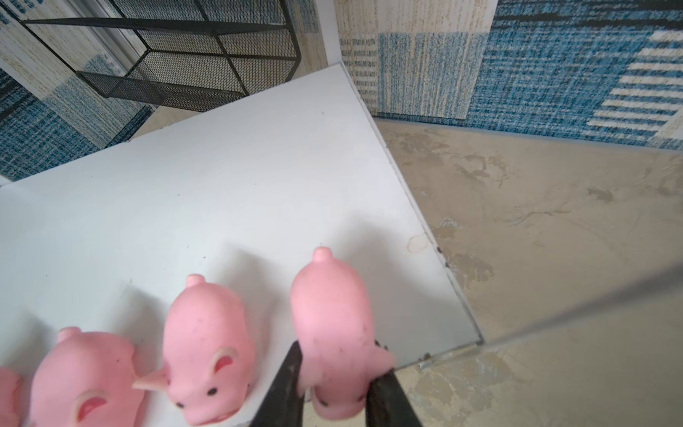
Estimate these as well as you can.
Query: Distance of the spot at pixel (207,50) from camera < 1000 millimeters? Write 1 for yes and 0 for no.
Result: 1
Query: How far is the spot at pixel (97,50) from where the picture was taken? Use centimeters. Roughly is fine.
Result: I'd say 47 centimeters.
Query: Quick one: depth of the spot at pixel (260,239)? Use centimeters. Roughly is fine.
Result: I'd estimate 14 centimeters.
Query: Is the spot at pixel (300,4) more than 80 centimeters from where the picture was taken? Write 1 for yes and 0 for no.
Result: 0
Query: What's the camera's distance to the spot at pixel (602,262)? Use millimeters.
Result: About 255 millimeters from the camera.
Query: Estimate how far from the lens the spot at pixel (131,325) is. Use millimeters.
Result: I'd estimate 124 millimeters.
